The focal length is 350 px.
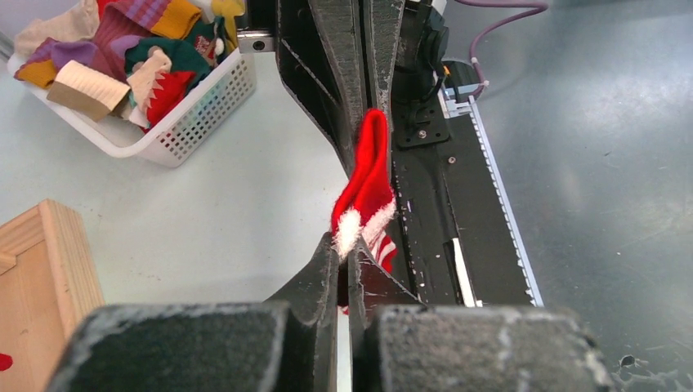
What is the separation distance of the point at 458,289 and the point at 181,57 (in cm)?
48.9

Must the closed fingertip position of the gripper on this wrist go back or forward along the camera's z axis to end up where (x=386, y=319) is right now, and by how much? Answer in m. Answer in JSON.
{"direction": "back", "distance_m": 0.113}

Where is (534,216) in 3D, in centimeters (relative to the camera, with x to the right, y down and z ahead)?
(21.8, 2.3, 41.1)

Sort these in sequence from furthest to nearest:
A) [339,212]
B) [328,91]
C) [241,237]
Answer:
[241,237], [328,91], [339,212]

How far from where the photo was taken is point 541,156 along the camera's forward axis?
44.2cm

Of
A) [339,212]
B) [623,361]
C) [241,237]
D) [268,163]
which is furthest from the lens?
[268,163]

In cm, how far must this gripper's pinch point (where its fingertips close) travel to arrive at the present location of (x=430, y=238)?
29.1

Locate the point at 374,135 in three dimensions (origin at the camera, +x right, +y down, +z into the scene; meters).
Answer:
(0.010, -0.024, 0.139)

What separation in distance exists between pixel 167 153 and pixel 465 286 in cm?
42.1

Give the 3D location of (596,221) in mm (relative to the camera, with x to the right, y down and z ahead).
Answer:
(284, 28, 397)

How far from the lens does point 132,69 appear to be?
508 mm

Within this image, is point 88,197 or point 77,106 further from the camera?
point 88,197

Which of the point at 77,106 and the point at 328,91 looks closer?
the point at 328,91

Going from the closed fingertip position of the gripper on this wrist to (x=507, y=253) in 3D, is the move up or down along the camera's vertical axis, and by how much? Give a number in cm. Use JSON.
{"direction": "down", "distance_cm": 4.6}

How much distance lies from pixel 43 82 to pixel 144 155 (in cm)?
20.3

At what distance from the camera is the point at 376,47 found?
0.135 metres

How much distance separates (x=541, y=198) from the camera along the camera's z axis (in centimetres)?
41.9

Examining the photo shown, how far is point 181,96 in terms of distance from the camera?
0.472 m

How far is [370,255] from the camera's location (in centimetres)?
11.5

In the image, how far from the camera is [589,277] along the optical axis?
37.3 cm

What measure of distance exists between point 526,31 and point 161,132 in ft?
1.790

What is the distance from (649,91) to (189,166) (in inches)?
25.47

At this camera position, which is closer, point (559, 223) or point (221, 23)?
point (559, 223)

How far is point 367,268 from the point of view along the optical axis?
0.334 feet

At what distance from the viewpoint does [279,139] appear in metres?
0.523

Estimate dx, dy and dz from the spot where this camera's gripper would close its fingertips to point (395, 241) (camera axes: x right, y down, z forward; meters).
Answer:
(0.060, 0.036, 0.284)

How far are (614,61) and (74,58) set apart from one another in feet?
2.529
